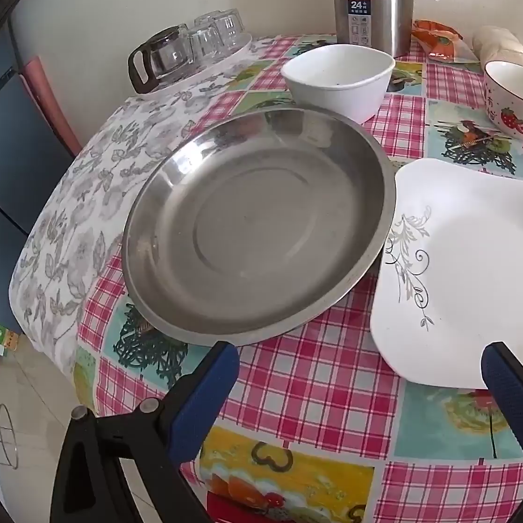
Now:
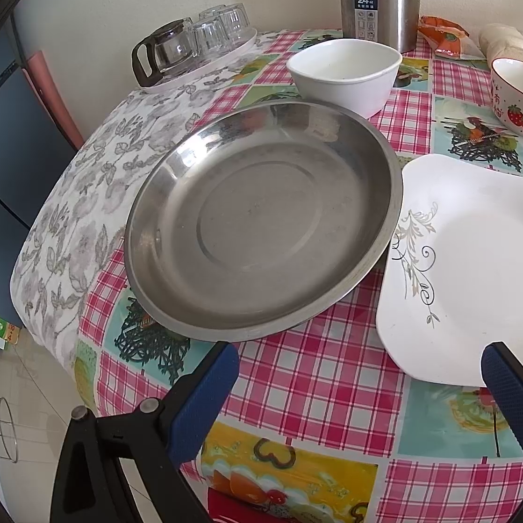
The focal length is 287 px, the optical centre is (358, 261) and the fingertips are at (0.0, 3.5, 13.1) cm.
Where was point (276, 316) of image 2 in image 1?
[272, 320]
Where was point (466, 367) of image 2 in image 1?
[461, 369]
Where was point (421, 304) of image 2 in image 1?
[415, 308]
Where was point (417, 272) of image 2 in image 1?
[411, 275]
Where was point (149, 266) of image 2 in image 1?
[146, 272]
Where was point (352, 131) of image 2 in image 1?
[346, 136]
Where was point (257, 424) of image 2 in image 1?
[254, 428]
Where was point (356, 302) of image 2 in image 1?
[350, 306]
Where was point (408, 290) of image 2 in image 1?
[402, 293]
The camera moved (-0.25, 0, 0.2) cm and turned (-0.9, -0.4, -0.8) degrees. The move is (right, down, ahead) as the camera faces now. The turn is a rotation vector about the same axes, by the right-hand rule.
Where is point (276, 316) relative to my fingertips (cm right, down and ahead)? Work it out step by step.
In image 1: (272, 320)
Lens distortion: small
With the camera's turn undone = (272, 320) rotated by (0.9, 0.4, 0.8) degrees = (274, 314)
Parallax in x = 274 - 276 = -2 px, too small to triangulate
Depth by eye ≈ 17.6 cm
Right of the camera ≈ -5.2 cm
Down from the camera ≈ 3.5 cm
From the fingertips = (right, down, depth) - fingertips = (-5.2, 3.5, 17.6) - (0.0, 3.5, 13.1) = (-5.2, 0.0, 4.5) cm
Between the fingers? no
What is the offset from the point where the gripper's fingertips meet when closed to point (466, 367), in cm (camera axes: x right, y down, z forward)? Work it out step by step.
In image 1: (461, 369)
Lens distortion: too large to triangulate
Depth by eye ≈ 15.2 cm
Right of the camera ≈ 6.4 cm
Down from the camera ≈ 6.2 cm
From the fingertips = (right, down, depth) - fingertips = (6.4, 6.2, 15.2) - (0.0, 3.5, 13.1) = (6.4, 2.7, 2.1) cm
Between the fingers? no
